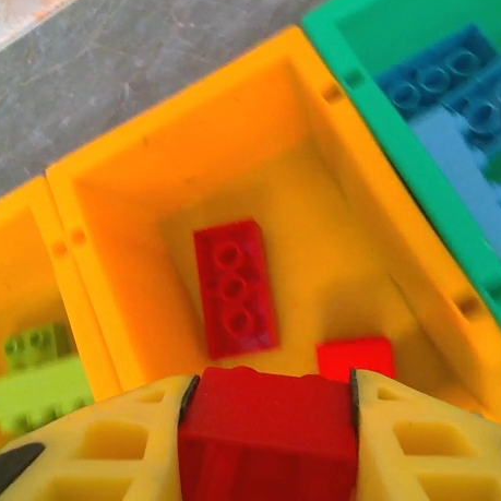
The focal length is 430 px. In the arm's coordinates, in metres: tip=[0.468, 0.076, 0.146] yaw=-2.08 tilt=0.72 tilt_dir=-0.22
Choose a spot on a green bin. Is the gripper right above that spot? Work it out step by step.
Green bin: at (400, 15)
Where the gripper would land: (274, 395)
Error right in the picture ≈ 0.038 m
Error up in the picture ≈ 0.141 m
Picture right, in the arm's axes = (cos(yaw), sin(yaw)) = (cos(-2.08), sin(-2.08)) = (-0.487, -0.873)
Picture up, in the arm's axes = (-sin(yaw), cos(yaw)) = (0.873, -0.487)
Move = error right × picture right + error up × picture up = 0.038 × (-0.487, -0.873) + 0.141 × (0.873, -0.487) = (0.105, -0.102) m
New position = tip + move = (0.468, 0.076) + (0.105, -0.102) = (0.573, -0.026) m
Length of the move = √(0.105² + (-0.102)²) = 0.146 m
Lined up (within 0.02 m)? 0.146 ≥ 0.02, so no
